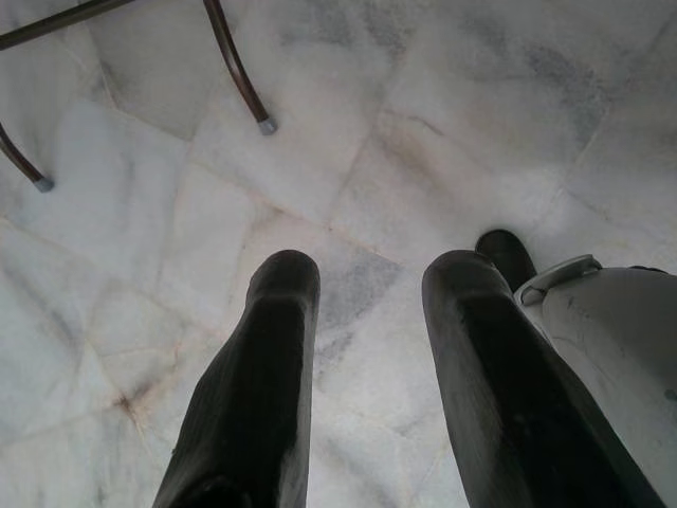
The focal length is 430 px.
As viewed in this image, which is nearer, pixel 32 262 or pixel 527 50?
pixel 527 50

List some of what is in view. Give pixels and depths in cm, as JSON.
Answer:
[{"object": "tiled floor", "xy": [159, 234], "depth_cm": 71.0}]

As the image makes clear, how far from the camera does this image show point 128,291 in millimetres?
740

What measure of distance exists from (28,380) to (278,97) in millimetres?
723

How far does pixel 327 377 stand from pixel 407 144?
1.198 ft

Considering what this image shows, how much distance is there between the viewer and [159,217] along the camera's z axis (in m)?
0.707

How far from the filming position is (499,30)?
0.559m

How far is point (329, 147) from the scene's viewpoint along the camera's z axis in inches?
24.49

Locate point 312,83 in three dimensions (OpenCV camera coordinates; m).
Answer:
(-0.042, -0.245, 0.620)

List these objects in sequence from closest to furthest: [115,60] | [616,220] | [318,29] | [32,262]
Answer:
[616,220]
[318,29]
[115,60]
[32,262]

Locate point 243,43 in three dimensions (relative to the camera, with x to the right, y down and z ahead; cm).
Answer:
(-14.6, -31.2, 64.0)

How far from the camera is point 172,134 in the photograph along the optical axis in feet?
2.246

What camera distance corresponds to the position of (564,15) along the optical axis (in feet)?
1.777

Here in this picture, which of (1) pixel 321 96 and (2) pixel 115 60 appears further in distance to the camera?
(2) pixel 115 60

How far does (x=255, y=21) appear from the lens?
2.074 ft

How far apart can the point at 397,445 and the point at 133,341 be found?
1.560 feet

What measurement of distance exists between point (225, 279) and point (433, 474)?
1.413 ft

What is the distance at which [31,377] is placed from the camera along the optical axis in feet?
2.708
